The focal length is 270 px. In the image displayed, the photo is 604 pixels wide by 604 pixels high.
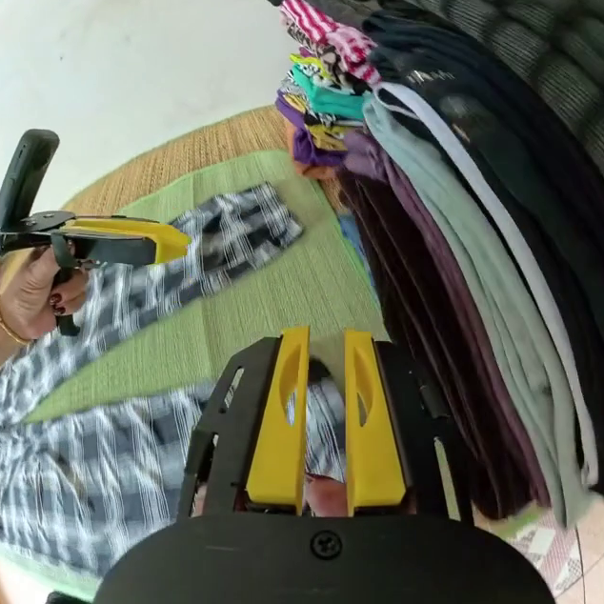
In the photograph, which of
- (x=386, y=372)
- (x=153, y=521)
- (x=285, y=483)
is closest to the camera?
(x=285, y=483)

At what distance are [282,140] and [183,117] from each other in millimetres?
281

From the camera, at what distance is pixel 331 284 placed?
262mm

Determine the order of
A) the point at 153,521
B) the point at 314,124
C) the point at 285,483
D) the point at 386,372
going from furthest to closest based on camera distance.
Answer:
the point at 314,124, the point at 153,521, the point at 386,372, the point at 285,483

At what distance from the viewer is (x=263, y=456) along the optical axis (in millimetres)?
63

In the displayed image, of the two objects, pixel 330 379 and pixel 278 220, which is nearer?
pixel 330 379

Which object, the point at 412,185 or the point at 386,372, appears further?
the point at 412,185

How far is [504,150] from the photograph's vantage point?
75 mm

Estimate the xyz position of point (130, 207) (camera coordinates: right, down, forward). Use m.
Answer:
(-0.316, -0.180, 0.425)

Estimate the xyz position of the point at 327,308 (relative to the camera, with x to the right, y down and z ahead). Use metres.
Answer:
(0.023, 0.006, 0.249)

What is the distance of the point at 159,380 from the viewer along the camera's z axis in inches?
9.63

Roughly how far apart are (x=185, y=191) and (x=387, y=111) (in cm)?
34.5

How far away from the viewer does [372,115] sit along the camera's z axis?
0.580ft

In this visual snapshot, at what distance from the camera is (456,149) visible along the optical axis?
0.375ft

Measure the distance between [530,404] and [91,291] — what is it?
50.9 centimetres

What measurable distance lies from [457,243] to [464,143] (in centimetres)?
6.0

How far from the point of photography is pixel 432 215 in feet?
0.520

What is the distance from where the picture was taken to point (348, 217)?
25.3 cm

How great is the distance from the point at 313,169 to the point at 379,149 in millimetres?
155

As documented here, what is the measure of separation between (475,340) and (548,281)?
0.067m

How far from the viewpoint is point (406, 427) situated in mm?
68

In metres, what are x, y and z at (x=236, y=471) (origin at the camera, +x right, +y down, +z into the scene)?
(-0.018, 0.043, 0.059)

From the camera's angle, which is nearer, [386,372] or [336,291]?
[386,372]
